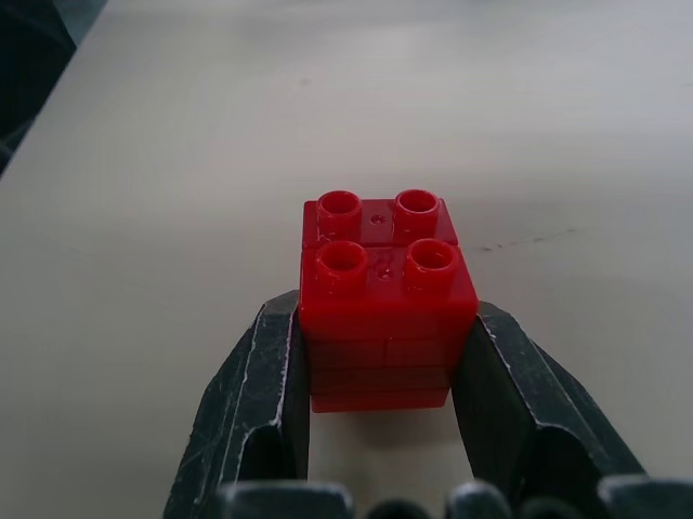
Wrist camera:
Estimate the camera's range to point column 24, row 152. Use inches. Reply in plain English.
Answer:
Point column 24, row 152 has a depth from the camera of 6.4 inches.
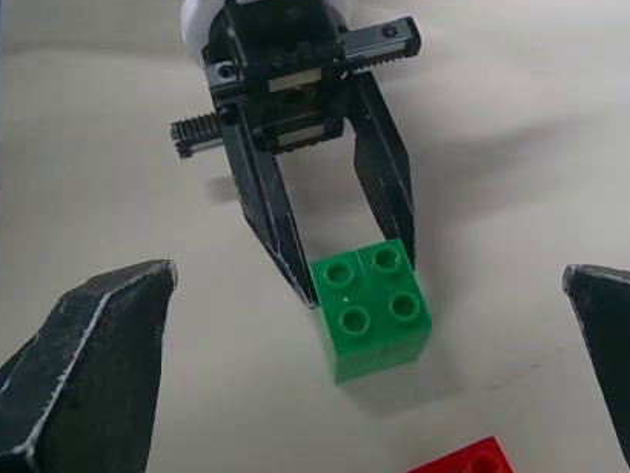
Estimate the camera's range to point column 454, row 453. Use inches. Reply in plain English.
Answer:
Point column 454, row 453 has a depth from the camera of 6.5 inches.
